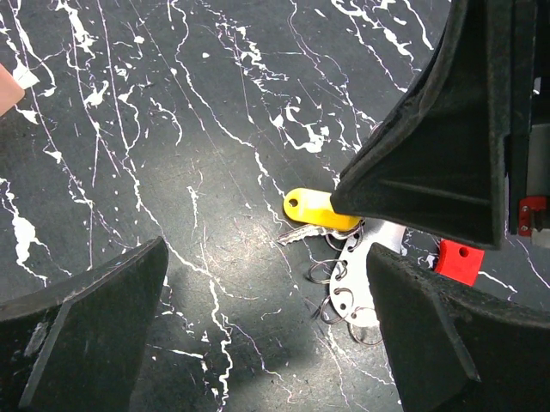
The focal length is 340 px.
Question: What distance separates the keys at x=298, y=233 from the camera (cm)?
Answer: 21.5

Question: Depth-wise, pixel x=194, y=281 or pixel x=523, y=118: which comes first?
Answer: pixel x=523, y=118

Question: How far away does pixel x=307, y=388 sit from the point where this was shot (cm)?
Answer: 19.3

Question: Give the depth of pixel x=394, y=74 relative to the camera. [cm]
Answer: 26.3

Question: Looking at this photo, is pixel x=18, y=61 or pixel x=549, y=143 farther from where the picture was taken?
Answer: pixel x=18, y=61

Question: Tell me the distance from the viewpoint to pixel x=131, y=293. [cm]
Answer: 11.4

